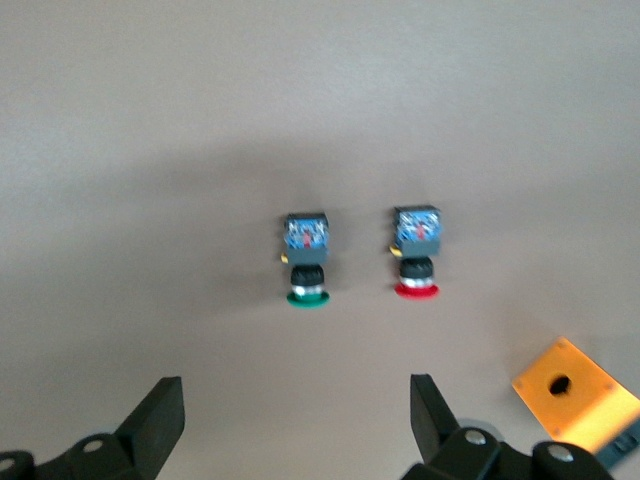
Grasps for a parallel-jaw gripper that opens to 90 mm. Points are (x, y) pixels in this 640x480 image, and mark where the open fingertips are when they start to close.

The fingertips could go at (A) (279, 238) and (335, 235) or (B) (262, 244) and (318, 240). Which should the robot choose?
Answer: A

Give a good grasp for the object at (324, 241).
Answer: [[274, 235], [339, 235]]

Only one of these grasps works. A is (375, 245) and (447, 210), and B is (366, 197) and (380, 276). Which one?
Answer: A

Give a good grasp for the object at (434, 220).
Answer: [[380, 228], [445, 227]]

